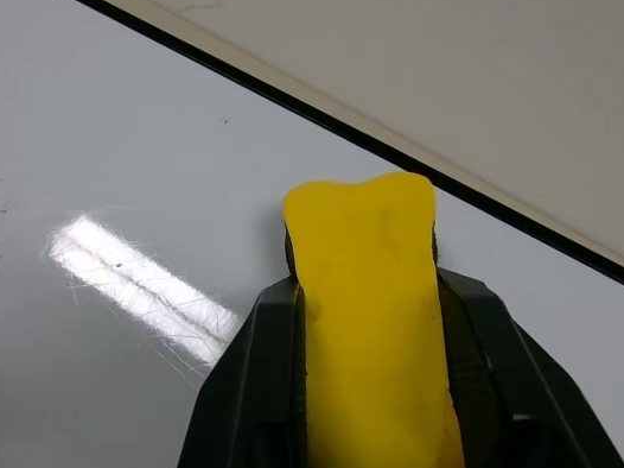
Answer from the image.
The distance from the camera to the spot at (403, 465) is 78 millimeters.
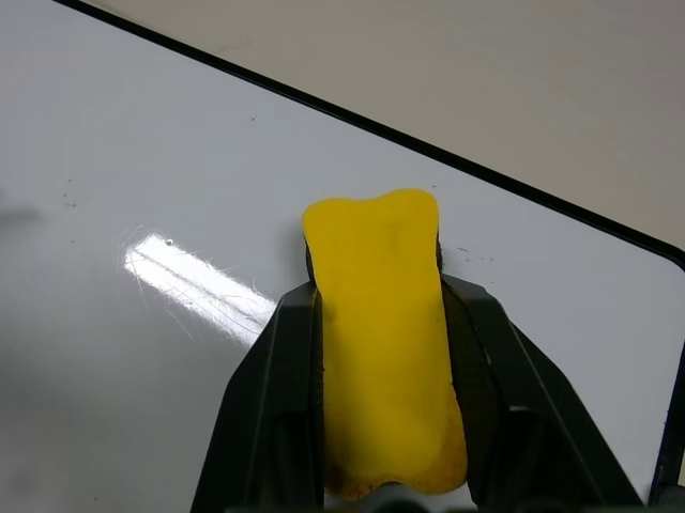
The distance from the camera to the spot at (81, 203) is 125 millimeters.
